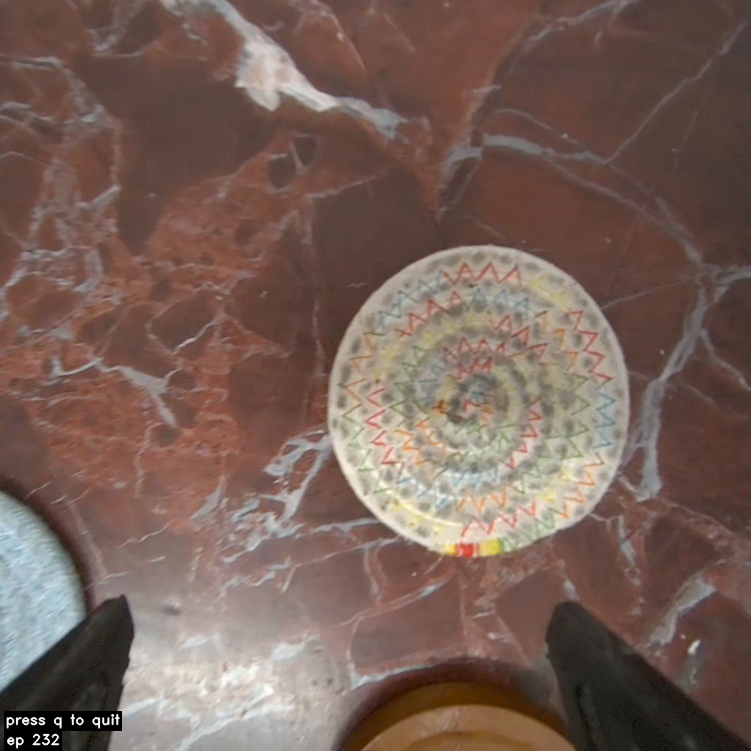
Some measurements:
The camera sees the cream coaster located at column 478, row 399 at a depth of 15.4 centimeters.
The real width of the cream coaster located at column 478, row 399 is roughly 10.8 centimeters.
